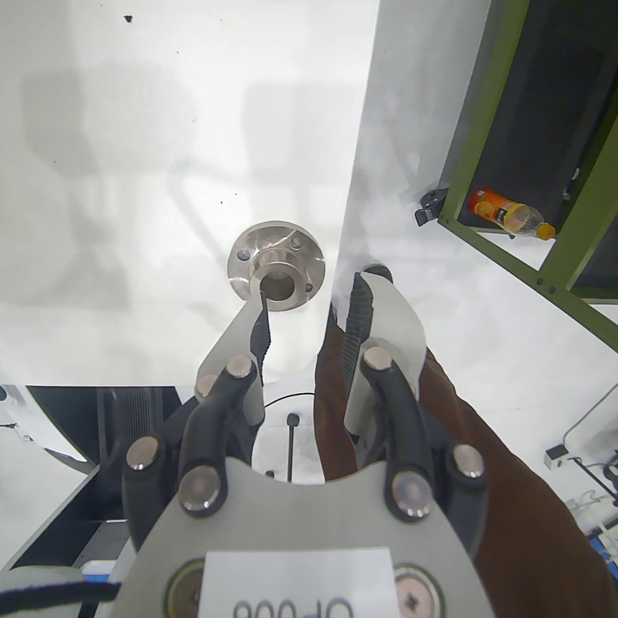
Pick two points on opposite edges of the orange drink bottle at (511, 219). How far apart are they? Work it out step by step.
Physical size ≈ 6.5 cm
Edge pixels: (506, 232), (518, 202)
Size in pixels = sqrt((518 - 506)^2 + (232 - 202)^2) = 32 px
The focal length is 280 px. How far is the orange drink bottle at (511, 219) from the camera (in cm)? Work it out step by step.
Distance from the camera = focal length * physical size / size in pixels = 280 * 6.5 / 32 = 56.9 cm
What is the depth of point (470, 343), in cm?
111.3
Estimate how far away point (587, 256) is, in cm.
37.0
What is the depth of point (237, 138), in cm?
12.7
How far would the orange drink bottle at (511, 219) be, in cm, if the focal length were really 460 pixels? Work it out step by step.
Distance from the camera = focal length * physical size / size in pixels = 460 * 6.5 / 32 = 93.4 cm
